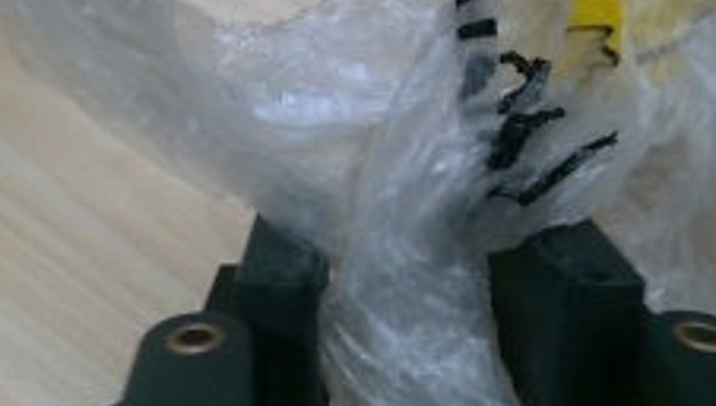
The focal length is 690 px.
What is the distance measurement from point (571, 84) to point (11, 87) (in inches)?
4.66

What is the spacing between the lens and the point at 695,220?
0.313ft

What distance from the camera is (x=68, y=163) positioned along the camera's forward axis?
5.42 inches

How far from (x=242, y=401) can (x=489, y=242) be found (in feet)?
0.126

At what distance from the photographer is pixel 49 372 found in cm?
12.1

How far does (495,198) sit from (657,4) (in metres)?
0.036

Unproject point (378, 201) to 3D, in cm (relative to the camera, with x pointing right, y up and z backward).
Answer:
(0.2, 0.0, -8.3)

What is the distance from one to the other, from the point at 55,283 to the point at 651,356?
0.104m

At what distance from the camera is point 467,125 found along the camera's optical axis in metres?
0.082

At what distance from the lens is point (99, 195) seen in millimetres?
135

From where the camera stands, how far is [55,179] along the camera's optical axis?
0.136 meters

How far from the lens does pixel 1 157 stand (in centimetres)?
13.8

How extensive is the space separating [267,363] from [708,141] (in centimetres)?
6.5

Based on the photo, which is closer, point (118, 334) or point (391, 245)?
point (391, 245)

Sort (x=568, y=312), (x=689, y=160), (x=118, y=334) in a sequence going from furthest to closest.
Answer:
1. (x=118, y=334)
2. (x=689, y=160)
3. (x=568, y=312)

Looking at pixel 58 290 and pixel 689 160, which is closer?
pixel 689 160

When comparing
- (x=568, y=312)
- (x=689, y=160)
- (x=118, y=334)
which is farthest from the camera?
(x=118, y=334)

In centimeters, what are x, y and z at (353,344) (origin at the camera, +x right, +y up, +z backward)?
(-0.1, -1.7, -8.2)

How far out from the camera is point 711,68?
0.303 feet

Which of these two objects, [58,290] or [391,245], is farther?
[58,290]

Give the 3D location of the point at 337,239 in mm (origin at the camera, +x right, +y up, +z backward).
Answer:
(-2, -4, -84)

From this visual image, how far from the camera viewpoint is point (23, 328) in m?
0.125
